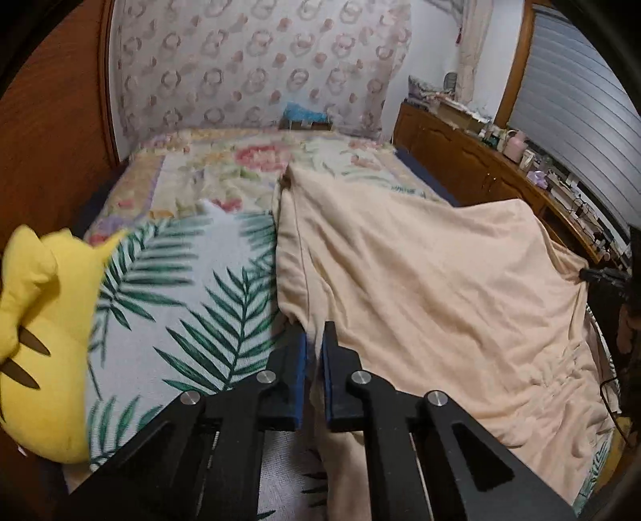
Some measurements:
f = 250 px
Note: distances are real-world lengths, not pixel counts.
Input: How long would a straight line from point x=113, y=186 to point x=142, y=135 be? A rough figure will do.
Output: 1284 mm
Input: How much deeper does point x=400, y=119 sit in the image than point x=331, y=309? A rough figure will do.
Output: 1661 mm
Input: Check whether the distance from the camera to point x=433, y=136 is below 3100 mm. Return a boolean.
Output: true
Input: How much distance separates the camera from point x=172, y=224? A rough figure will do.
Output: 182 mm
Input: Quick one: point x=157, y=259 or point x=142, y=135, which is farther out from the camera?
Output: point x=142, y=135
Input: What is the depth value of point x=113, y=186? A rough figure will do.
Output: 583 mm
